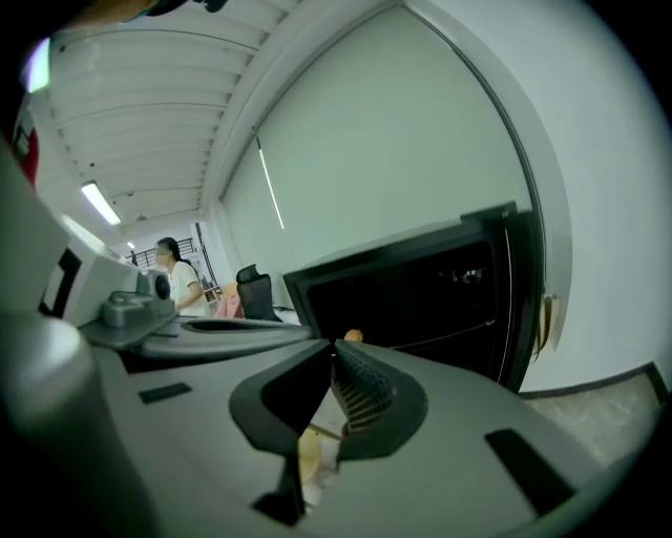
<question>What's the z-distance of the surface at <204, 149> from the camera? Tell me briefly.</question>
<answer>Its depth is about 154.6 centimetres.</answer>
<question>Which is closer: the surface at <478, 233>, the surface at <444, 187>? Tell me briefly.</question>
<answer>The surface at <478, 233>, it seems.</answer>
<question>Please report the distance between the lens and the surface at <200, 189>. Tell me briefly.</question>
<answer>The depth is 233.0 centimetres.</answer>
<question>Which of the surface at <360, 260> or the surface at <263, 261> is the shorter distance from the camera? Tell me briefly.</question>
<answer>The surface at <360, 260> is in front.</answer>
<question>please estimate depth for the surface at <397, 188>
Tell me briefly.</question>
<answer>Close to 78.3 centimetres.</answer>
<question>Roughly how far is the surface at <397, 188> from the surface at <200, 189> in the actual scene? Tell me briefly.</question>
<answer>Around 347.1 centimetres.</answer>
